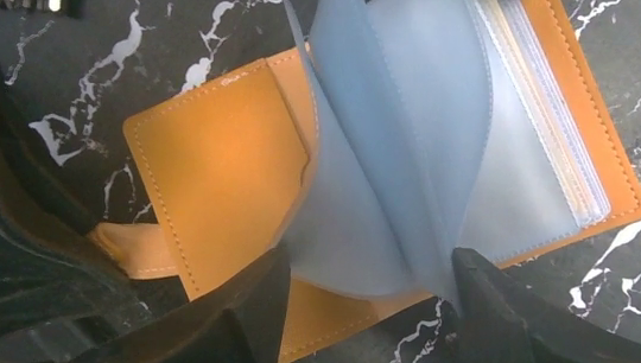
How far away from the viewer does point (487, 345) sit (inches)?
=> approx. 4.0 in
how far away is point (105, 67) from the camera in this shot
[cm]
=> approx. 22.4 cm
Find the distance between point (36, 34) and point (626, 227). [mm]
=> approx. 247 mm
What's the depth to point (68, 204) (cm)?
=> approx. 16.8 cm
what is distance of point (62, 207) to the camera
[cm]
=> approx. 16.6 cm
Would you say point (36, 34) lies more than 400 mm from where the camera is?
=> nope
